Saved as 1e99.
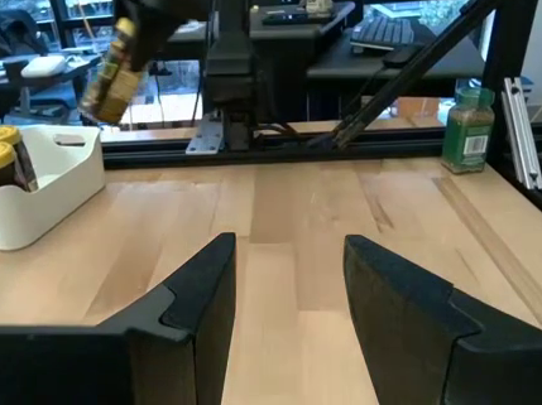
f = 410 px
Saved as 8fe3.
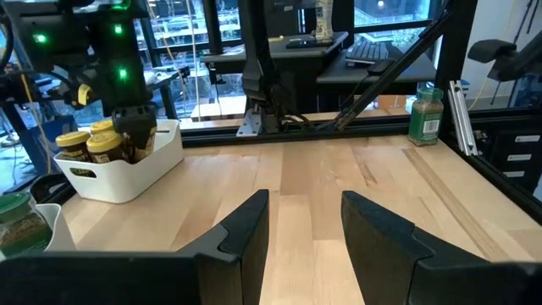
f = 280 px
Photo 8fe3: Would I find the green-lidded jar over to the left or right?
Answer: right
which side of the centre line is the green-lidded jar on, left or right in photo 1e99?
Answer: right
